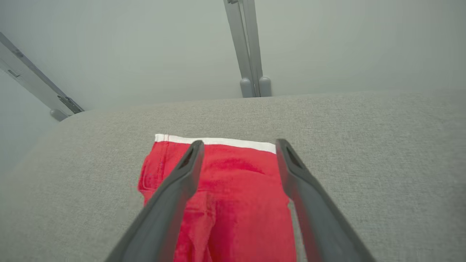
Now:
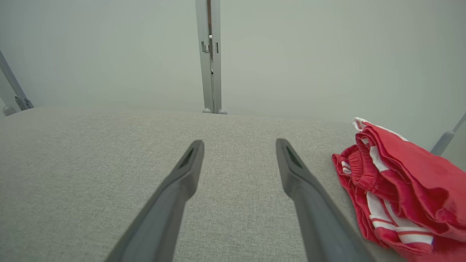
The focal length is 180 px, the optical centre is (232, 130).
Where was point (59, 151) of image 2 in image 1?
[90, 195]
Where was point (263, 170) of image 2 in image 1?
[365, 227]
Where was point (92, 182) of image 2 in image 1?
hidden
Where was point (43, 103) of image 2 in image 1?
[83, 99]
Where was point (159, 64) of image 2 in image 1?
[177, 34]
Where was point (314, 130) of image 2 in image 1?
[430, 121]
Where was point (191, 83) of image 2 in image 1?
[220, 51]
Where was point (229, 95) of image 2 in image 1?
[272, 57]
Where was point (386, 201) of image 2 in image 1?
out of view
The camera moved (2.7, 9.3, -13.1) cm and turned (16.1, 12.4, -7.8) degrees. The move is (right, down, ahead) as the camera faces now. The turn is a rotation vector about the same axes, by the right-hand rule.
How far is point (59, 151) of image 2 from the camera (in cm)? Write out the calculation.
Match in image 1: (90, 195)
Lens distortion: too large to triangulate
Depth by eye ≈ 31.5 cm
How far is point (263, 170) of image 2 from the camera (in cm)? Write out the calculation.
Match in image 1: (365, 227)
Lens distortion: small
Without the rotation = (365, 227) rotated by (-16.1, -12.4, 7.8) degrees = (316, 304)
Disparity in y = 304 − 170 = 134 px
Pixels from centre = 304 − 130 = 174 px
Depth = (focal length × move down − pixels from centre × move ahead) ÷ disparity = (180 × 9.3 − 174 × (-13.1)) ÷ 134 = (1674 − (-2279.4)) ÷ 134 = 3953.4 ÷ 134 = 29.5 cm
